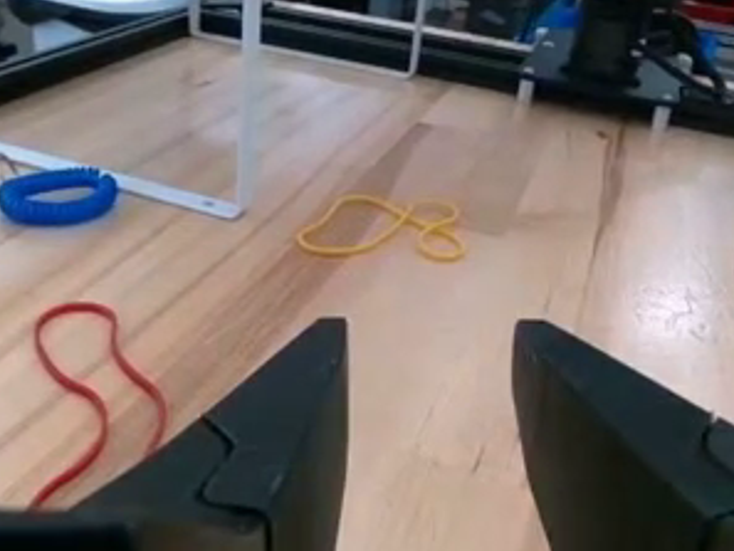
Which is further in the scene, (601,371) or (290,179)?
(290,179)

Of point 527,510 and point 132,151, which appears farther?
point 132,151

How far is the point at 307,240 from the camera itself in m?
0.402

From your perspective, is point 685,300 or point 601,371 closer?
point 601,371

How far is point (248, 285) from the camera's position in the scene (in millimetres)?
361

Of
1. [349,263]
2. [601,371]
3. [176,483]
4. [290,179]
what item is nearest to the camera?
[176,483]

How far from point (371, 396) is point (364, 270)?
0.094m

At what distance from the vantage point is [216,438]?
7.3 cm

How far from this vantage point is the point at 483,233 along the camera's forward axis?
430 mm

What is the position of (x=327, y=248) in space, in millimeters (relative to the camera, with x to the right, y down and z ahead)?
(-19, -14, 393)

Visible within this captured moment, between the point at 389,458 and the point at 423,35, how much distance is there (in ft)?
1.733

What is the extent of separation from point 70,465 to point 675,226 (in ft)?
1.156

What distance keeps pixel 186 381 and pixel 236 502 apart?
24.3cm

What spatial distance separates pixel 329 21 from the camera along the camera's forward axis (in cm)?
73.5

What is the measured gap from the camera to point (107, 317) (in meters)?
0.327

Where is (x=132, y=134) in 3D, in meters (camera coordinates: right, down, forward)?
(-0.148, -0.089, 0.500)

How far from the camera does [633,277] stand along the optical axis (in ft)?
1.320

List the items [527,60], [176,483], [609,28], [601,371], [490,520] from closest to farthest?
[176,483], [601,371], [490,520], [609,28], [527,60]

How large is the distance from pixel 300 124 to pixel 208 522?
501 mm

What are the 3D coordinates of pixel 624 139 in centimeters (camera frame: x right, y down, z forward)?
(18.9, -10.0, 58.4)

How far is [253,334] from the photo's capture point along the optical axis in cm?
32.7

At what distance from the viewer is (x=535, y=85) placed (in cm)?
64.5

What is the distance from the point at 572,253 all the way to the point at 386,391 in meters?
0.162
